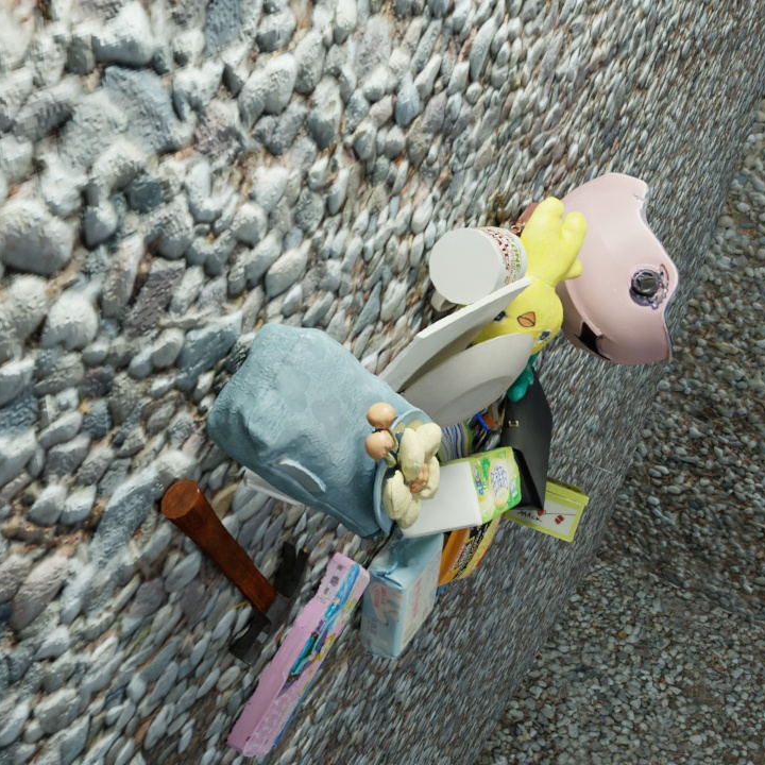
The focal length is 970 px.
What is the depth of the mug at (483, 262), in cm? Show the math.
Edges: (428, 267), (526, 267)
True size ≈ 10.2 cm
Apparent size = 526 - 428 = 98 px
Depth = focal length * true size / apparent size = 970 * 10.2 / 98 = 101.0 cm
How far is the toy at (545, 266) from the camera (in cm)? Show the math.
Edges: (554, 197), (490, 339)
True size ≈ 17.7 cm
Apparent size = sqrt((554 - 490)^2 + (339 - 197)^2) = 156 px
Depth = focal length * true size / apparent size = 970 * 17.7 / 156 = 110.1 cm
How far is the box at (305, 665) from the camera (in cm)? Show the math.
Edges: (356, 562), (241, 753)
True size ≈ 25.4 cm
Apparent size = sqrt((356 - 241)^2 + (753 - 562)^2) = 223 px
Depth = focal length * true size / apparent size = 970 * 25.4 / 223 = 110.5 cm
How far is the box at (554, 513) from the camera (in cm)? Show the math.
Edges: (505, 514), (572, 540)
True size ≈ 11.9 cm
Apparent size = sqrt((572 - 505)^2 + (540 - 514)^2) = 72 px
Depth = focal length * true size / apparent size = 970 * 11.9 / 72 = 160.3 cm
